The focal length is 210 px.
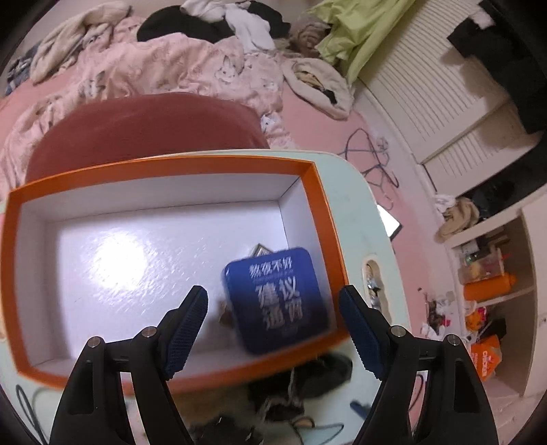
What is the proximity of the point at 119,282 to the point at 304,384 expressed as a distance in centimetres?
16.1

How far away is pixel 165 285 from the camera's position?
0.143 m

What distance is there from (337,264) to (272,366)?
0.252 feet

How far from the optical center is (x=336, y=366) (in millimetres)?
132

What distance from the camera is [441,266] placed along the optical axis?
586 mm

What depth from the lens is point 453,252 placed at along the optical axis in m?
0.542

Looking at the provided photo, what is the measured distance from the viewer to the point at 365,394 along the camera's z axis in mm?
177

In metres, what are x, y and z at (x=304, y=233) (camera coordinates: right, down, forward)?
(0.025, 0.001, 0.166)

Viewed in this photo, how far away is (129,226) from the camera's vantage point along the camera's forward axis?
0.144 metres

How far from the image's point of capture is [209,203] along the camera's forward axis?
17.4 cm

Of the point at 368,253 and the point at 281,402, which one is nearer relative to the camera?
the point at 281,402

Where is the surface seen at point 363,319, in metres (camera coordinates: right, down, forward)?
(0.038, 0.037, 0.077)

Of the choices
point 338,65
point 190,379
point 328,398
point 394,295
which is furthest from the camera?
point 338,65

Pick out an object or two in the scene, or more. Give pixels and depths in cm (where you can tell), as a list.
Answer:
- blue tin (277,298)
- orange box (327,219): 14.2 cm

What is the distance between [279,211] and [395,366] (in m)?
0.165

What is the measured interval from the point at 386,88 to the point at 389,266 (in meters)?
0.833

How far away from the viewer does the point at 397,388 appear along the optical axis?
40 mm

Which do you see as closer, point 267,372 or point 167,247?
point 267,372
